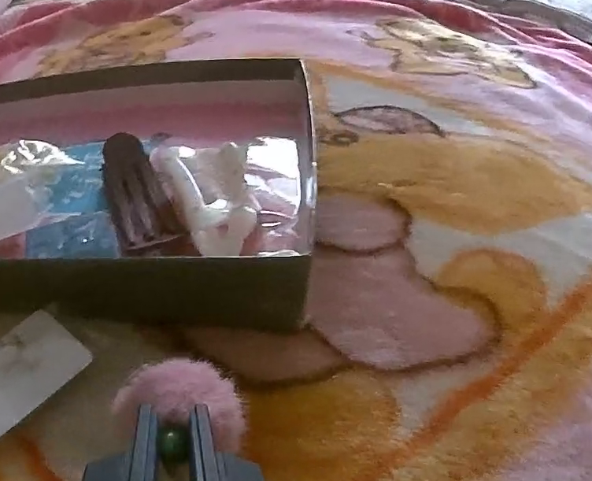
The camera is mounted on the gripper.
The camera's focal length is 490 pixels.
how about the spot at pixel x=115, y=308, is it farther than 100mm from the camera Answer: yes
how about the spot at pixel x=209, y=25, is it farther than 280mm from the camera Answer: yes
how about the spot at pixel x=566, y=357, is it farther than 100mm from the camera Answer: yes
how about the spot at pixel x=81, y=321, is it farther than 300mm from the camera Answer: no
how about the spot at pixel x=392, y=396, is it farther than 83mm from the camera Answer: yes
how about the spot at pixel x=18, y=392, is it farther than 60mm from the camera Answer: yes
